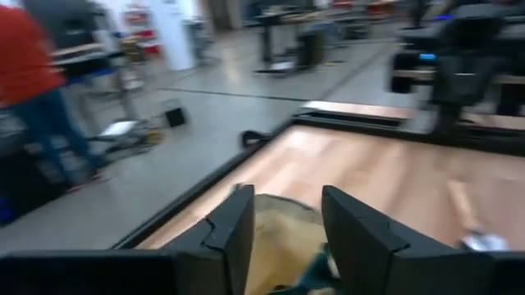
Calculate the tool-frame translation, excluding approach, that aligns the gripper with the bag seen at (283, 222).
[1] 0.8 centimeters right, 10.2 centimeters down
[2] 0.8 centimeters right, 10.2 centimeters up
1
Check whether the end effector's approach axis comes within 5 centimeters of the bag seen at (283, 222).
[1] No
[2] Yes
1
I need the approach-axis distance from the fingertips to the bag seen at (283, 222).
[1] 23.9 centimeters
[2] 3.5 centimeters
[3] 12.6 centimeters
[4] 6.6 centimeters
3
